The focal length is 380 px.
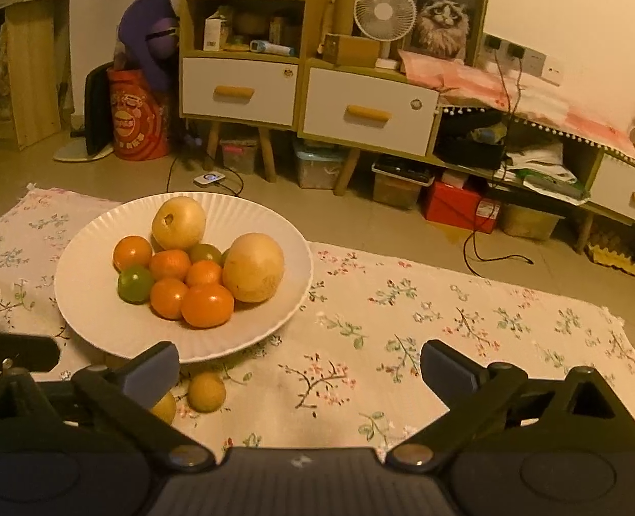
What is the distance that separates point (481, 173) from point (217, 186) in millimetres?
798

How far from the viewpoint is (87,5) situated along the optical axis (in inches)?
44.86

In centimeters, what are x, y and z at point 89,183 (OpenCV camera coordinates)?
(-76.7, -25.3, 110.5)

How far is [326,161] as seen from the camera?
114.1cm

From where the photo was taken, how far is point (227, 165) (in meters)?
1.227

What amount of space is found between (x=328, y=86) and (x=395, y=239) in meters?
0.462

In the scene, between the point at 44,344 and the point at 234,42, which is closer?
the point at 44,344

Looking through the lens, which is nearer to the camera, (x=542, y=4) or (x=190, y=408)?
(x=190, y=408)

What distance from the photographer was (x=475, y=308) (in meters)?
0.341

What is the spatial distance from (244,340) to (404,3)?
107.5 cm

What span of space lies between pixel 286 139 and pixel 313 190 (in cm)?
18.7

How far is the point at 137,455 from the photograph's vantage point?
51 mm

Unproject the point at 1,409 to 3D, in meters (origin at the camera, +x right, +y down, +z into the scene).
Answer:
(-0.070, 0.034, 0.058)

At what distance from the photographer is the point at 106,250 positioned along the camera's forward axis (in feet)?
0.991

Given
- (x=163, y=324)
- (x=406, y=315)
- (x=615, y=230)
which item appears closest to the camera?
(x=163, y=324)

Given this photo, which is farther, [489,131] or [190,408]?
[489,131]

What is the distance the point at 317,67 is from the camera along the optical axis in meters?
0.947

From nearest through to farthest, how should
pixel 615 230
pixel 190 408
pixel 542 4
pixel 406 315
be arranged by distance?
pixel 190 408 < pixel 406 315 < pixel 542 4 < pixel 615 230

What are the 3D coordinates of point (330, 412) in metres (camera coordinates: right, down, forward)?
(0.009, 0.102, 0.237)

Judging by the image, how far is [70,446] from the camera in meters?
0.049

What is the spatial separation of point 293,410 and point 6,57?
178.0cm

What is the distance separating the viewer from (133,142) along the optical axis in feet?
3.987

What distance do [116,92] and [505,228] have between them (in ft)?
4.583
